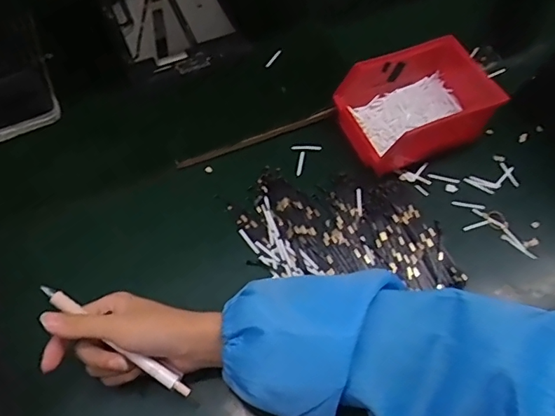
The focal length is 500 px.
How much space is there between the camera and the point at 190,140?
553mm

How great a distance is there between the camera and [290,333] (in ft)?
1.154

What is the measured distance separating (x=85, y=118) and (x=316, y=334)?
37.5 centimetres

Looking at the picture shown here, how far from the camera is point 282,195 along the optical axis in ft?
1.713

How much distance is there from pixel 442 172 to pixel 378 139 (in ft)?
0.251

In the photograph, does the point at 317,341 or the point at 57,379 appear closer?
the point at 317,341

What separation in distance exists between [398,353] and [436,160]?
0.243 metres

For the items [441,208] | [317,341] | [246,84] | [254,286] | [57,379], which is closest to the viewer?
[317,341]

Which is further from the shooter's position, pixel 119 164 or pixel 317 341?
pixel 119 164

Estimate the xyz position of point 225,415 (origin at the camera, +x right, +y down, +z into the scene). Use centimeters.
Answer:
(-4.7, 18.6, 44.5)

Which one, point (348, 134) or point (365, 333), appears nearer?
point (365, 333)

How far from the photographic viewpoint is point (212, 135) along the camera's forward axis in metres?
0.560

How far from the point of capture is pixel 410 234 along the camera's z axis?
492 millimetres

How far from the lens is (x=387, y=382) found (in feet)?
1.177

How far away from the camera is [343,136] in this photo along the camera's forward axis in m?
0.542

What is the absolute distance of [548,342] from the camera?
33.1cm

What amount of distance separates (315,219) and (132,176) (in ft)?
0.665

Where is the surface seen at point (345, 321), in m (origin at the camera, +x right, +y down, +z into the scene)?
(0.049, 0.083, 0.364)

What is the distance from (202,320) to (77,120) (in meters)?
0.305

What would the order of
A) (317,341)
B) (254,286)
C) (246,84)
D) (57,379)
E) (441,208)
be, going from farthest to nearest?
(246,84)
(441,208)
(57,379)
(254,286)
(317,341)

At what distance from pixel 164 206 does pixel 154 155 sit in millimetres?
61

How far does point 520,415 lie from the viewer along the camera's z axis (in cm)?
32.1

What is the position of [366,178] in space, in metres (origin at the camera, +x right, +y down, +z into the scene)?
(0.093, -0.031, 0.522)
